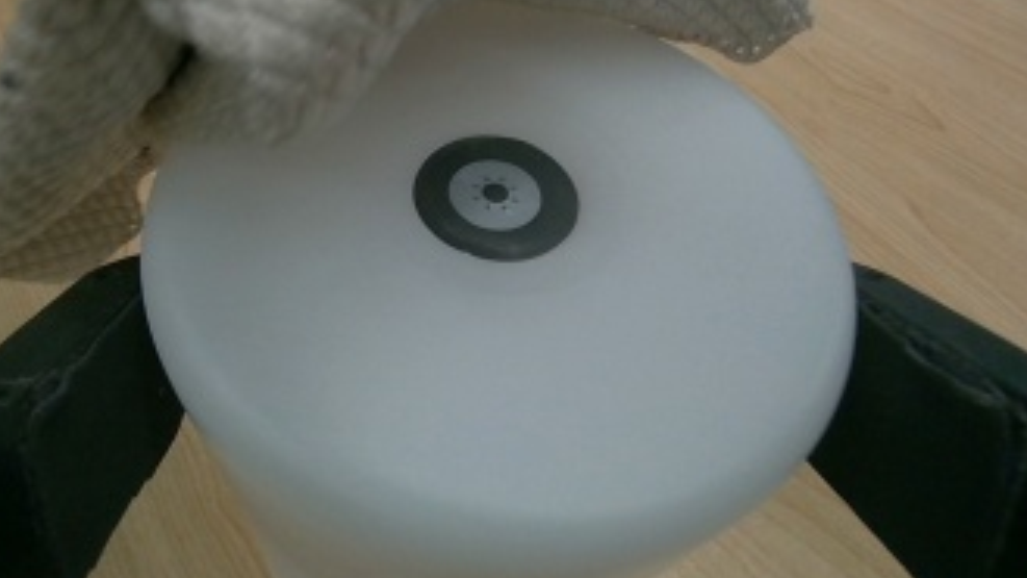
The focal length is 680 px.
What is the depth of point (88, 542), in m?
0.07
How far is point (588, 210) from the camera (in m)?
0.07
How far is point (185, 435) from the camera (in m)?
0.18
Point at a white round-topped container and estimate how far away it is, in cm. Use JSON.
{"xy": [497, 420], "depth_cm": 5.6}
